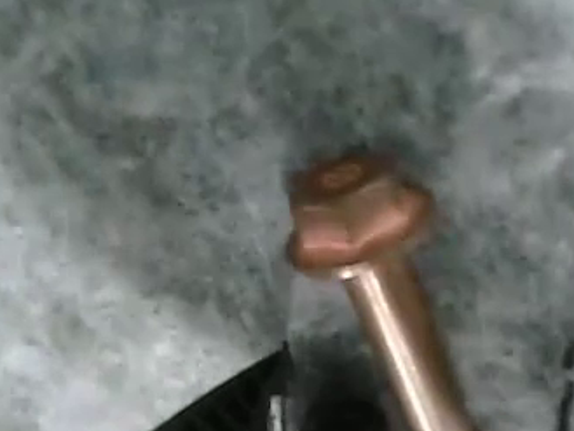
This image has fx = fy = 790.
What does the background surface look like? It has a mottled pattern of grey and whitish patches.
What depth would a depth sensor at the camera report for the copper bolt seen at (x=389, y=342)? 11 centimeters
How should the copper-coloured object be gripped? Firmly, around its shaft
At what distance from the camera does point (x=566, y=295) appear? 11 centimeters
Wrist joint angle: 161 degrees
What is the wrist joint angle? 161 degrees
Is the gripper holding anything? No, it doesn't appear to be
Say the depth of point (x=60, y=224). 11 centimeters
